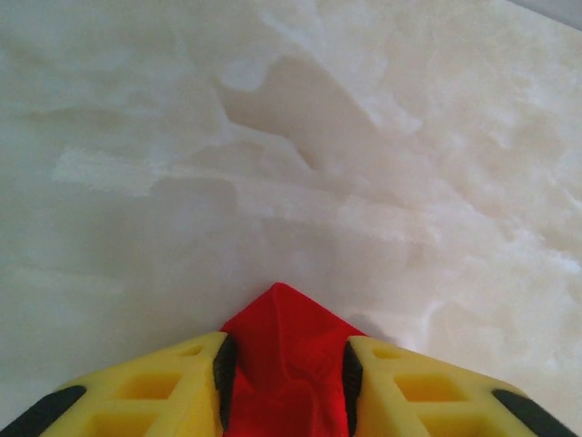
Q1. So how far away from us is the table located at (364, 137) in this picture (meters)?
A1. 0.106

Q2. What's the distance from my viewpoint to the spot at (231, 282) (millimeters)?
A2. 96

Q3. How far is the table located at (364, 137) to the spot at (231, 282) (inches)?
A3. 2.2

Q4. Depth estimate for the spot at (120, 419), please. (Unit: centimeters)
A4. 6.0

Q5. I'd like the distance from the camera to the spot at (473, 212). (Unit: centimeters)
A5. 11.8

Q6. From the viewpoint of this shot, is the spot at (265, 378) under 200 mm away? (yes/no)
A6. Yes.

